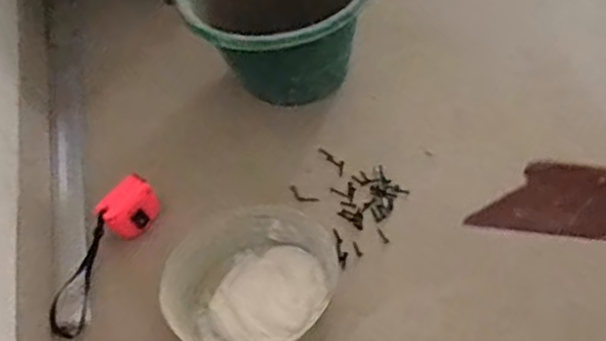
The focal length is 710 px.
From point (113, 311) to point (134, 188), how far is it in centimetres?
15.1

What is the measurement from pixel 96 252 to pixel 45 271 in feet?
0.204

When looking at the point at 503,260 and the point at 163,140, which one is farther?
the point at 163,140

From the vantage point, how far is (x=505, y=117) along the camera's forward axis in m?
0.956

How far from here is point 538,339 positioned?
78.8 cm

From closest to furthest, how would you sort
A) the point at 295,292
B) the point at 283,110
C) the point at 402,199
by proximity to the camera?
the point at 295,292, the point at 402,199, the point at 283,110

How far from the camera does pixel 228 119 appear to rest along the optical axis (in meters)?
1.069

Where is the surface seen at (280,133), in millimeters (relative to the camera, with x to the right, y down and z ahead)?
(-32, -53, 1021)

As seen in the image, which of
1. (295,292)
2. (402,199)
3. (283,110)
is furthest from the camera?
(283,110)

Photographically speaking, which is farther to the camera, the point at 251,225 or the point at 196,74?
the point at 196,74

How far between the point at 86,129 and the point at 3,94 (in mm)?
188

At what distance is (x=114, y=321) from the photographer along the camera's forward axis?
2.845 ft

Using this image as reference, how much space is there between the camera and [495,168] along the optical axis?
36.05 inches

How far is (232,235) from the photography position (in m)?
0.831

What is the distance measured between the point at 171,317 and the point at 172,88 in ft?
1.364

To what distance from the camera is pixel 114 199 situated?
0.900 meters

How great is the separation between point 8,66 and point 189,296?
0.400m

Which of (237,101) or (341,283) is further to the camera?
(237,101)

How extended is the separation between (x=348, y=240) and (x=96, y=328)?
1.023 ft

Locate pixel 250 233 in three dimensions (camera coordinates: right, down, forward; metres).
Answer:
(-0.063, 0.076, 0.873)

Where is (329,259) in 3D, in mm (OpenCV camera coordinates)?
(31, 105, 843)

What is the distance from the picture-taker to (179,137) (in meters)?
1.086

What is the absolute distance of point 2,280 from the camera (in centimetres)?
76.5
